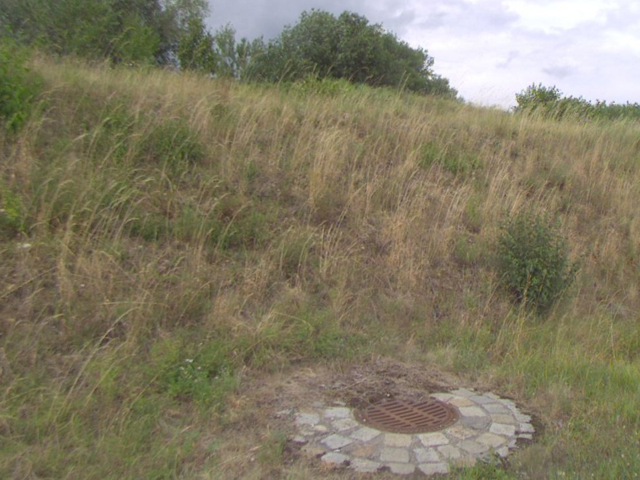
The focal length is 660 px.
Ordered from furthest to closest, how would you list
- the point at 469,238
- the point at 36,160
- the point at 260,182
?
the point at 469,238 > the point at 260,182 > the point at 36,160

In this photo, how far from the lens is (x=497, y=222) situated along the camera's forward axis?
813 cm

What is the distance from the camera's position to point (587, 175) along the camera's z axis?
40.2 ft

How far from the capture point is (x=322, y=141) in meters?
9.49

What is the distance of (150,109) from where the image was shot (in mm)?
8609

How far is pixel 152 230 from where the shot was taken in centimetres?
675

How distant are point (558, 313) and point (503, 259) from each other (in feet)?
3.44

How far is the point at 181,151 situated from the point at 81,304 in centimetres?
282

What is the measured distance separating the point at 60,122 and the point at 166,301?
123 inches

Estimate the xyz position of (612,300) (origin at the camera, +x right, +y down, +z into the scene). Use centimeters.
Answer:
(407, 83, 874)

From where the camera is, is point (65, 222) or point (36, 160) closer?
point (65, 222)

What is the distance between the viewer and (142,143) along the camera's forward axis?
785cm

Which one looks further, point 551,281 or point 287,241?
point 551,281

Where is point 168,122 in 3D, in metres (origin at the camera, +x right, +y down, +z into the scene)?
(-1.74, -1.33, 8.15)

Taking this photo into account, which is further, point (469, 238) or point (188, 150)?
point (469, 238)

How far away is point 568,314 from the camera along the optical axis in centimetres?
777

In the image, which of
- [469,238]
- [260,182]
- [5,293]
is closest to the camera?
[5,293]

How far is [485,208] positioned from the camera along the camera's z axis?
953 cm

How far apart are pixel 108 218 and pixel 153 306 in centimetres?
96

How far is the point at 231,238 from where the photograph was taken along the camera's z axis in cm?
707

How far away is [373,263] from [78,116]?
3731mm

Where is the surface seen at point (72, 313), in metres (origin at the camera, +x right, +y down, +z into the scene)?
(-1.87, 0.54, 5.54)

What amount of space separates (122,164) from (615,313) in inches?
234
